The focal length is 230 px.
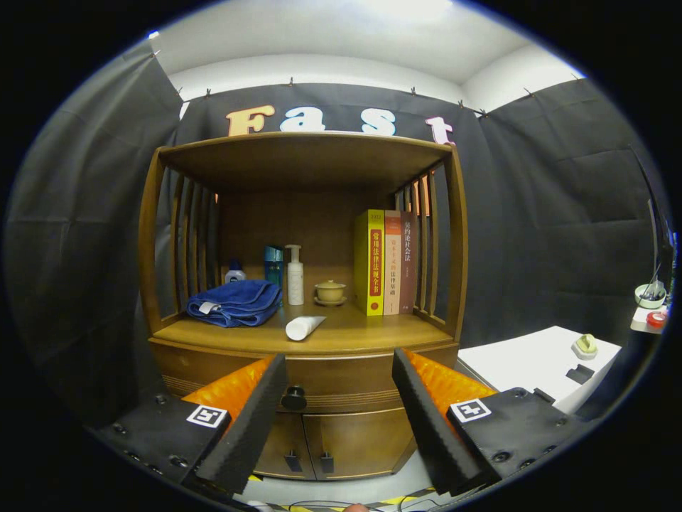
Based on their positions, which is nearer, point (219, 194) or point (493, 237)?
point (219, 194)

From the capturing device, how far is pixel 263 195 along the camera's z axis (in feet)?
2.29

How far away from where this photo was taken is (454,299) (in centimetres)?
35.7

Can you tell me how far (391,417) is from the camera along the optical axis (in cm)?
31.3

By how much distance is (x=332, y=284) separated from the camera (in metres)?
0.61

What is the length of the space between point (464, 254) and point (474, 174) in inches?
43.44

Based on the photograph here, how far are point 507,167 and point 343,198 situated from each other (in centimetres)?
127.3

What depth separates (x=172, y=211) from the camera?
0.41 meters

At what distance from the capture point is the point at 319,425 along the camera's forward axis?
30.4 centimetres

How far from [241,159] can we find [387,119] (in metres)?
1.08

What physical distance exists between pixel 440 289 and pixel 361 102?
128.3 centimetres

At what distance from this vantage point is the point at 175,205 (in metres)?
0.42

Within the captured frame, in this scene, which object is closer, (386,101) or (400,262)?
(400,262)

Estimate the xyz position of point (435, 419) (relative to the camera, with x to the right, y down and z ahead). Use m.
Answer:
(0.037, 0.072, 0.062)

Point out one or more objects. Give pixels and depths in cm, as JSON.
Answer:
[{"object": "countertop", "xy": [367, 331], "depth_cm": 41.0}, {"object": "drawer", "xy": [332, 387], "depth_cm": 30.7}, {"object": "wooden cabinet", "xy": [303, 306], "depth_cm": 62.2}]

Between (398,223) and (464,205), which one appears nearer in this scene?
(464,205)

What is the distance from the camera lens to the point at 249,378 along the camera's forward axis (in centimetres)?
10.3

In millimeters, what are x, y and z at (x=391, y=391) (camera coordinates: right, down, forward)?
(85, 255, 316)
